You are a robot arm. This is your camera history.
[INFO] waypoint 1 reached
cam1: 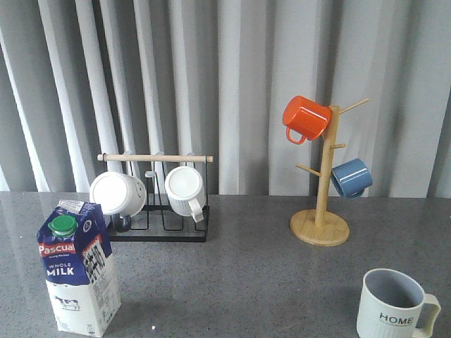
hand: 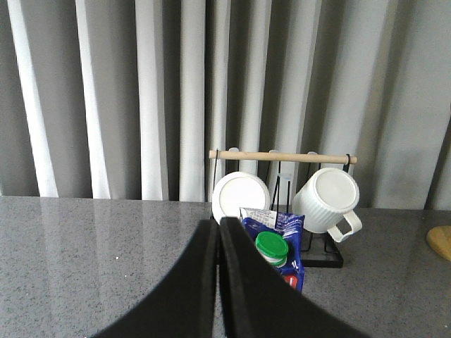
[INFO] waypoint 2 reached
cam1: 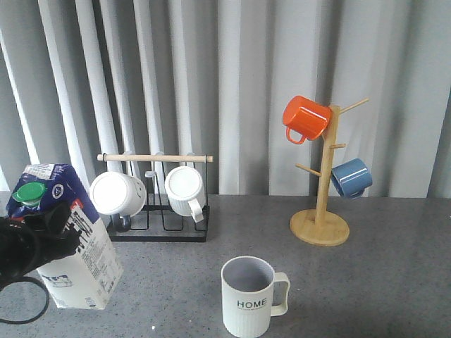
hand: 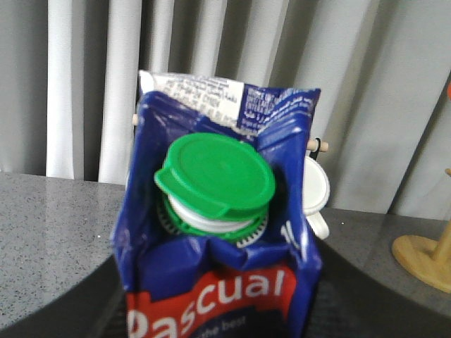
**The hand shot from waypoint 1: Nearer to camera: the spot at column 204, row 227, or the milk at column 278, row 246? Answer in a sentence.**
The spot at column 204, row 227 is closer to the camera.

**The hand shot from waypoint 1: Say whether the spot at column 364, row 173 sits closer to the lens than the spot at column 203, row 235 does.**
no

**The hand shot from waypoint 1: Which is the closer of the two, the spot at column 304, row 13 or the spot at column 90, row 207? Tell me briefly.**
The spot at column 304, row 13, I think.

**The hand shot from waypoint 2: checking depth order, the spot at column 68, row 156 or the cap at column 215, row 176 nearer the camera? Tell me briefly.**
Closer: the cap at column 215, row 176

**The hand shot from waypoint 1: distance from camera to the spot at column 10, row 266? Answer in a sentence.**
It's roughly 54.5 centimeters from the lens.

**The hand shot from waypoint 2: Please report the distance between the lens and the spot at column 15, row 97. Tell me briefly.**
52.7 centimeters.

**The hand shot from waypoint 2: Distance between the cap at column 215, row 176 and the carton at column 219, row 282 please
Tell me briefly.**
Looks like 2.5 centimeters.

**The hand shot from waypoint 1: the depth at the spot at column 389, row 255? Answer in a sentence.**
It's roughly 61.6 centimeters from the lens.

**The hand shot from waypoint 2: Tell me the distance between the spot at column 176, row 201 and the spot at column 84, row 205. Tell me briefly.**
48.6 centimeters

